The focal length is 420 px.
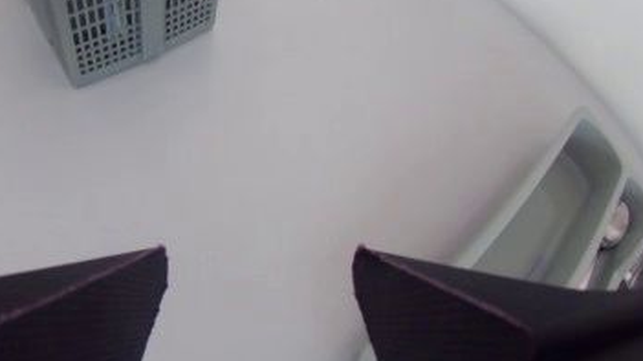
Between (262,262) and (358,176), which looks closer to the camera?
(262,262)

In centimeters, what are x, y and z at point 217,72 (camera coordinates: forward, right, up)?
(33.6, -8.7, 9.1)

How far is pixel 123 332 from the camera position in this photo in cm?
8.1

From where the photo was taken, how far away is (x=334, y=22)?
16.12 inches

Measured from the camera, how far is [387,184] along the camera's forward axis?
33.1 centimetres

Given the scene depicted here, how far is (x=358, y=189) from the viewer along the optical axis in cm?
32.1

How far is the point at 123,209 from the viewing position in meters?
0.259

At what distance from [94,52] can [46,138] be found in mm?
76

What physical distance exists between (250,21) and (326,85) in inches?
3.98

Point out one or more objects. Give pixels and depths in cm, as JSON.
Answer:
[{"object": "drawer tray", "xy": [557, 198], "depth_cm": 38.2}]

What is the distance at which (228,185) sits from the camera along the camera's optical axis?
0.291 meters

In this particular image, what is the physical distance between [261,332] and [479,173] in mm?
240

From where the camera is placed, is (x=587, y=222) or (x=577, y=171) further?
(x=577, y=171)

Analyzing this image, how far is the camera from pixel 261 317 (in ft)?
0.836

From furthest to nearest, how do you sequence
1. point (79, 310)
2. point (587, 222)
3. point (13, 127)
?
point (587, 222), point (13, 127), point (79, 310)

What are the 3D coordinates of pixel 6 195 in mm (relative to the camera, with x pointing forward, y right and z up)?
(233, -220, -15)

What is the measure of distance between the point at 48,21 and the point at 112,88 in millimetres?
78

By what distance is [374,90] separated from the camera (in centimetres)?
37.7
